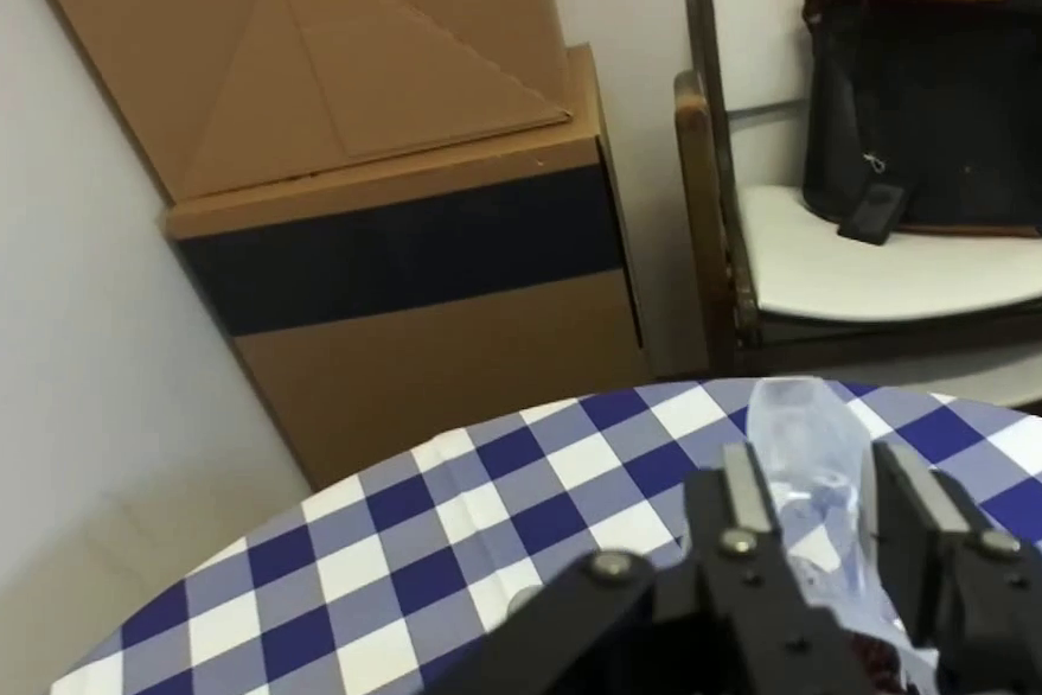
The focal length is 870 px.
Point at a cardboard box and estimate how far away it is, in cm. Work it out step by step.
Pixel: (280, 76)
Endpoints: (108, 88), (567, 88)
Size in pixels = 567 − 108 = 459 px
Real size ≈ 54.0 cm
Distance = focal length × real size ÷ size in pixels = 870 × 54.0 ÷ 459 = 102.4 cm
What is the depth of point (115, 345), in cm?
98.2
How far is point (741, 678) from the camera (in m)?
0.098
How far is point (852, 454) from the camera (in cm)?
17.7
